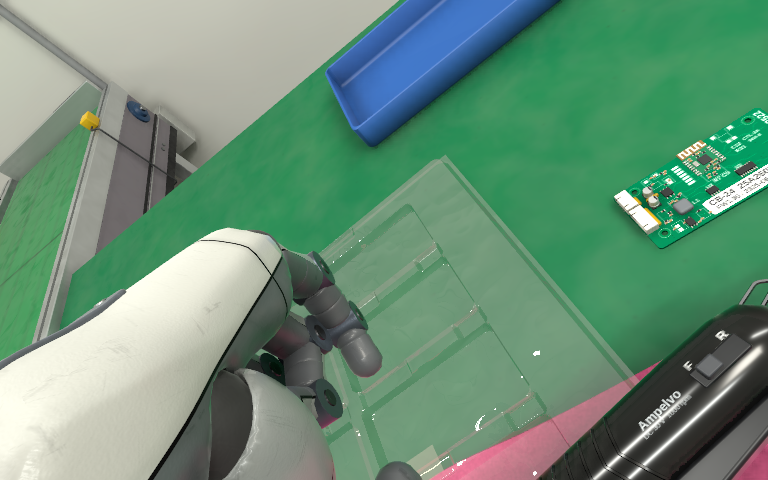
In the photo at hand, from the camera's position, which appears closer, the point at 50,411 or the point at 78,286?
the point at 50,411

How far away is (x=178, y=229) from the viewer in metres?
0.598

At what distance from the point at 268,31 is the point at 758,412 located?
128.3 centimetres

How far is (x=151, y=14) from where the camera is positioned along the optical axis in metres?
1.133

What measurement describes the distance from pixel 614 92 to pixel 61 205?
960 millimetres

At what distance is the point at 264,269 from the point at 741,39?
1.100 feet

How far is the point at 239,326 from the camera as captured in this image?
10.5 cm

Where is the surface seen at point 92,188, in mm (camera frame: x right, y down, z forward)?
(-524, -93, 867)

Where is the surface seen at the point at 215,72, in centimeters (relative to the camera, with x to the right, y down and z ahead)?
(-44.2, -43.9, 126.4)

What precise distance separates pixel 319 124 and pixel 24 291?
61.7cm

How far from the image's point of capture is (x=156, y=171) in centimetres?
107.1

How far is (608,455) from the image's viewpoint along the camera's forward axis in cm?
18.9

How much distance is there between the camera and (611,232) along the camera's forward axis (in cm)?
28.5

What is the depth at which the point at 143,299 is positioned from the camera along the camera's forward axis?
0.320 feet

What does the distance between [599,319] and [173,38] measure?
1237 mm

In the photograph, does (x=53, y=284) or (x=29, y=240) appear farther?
(x=29, y=240)

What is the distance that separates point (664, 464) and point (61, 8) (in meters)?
1.359

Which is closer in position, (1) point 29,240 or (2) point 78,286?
(2) point 78,286

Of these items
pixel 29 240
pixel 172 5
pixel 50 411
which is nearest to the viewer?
pixel 50 411

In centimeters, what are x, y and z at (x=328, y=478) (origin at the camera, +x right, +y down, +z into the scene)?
(-1.2, 5.3, 10.7)

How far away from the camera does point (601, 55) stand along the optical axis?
0.356 metres

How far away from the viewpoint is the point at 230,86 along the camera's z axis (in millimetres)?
1300

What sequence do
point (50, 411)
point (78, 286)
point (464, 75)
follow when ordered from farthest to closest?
point (78, 286), point (464, 75), point (50, 411)
